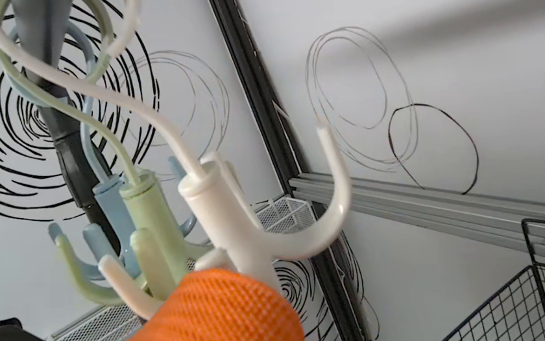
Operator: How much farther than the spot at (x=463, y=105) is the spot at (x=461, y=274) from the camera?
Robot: approximately 5 inches
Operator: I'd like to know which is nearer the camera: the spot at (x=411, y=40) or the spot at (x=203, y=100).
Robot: the spot at (x=411, y=40)
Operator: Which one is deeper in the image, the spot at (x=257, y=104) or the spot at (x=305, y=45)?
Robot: the spot at (x=257, y=104)
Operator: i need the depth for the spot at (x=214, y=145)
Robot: approximately 28 inches
